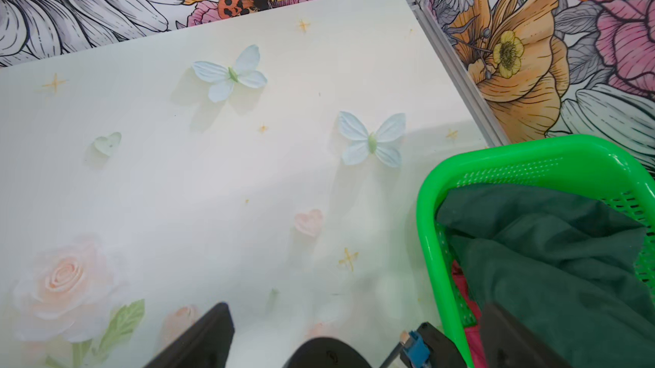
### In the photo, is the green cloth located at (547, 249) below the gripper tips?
No.

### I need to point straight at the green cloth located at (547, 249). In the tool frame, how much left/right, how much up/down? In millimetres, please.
You'd move 185 mm right and 93 mm down.

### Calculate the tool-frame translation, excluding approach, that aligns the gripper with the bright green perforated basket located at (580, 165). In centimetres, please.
Move 26.1 cm right and 4.7 cm down.

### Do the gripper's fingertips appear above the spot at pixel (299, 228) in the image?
No.

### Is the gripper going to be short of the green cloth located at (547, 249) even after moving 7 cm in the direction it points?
Yes.

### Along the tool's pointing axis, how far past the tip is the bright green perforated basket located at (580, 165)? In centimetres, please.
20.8 cm.

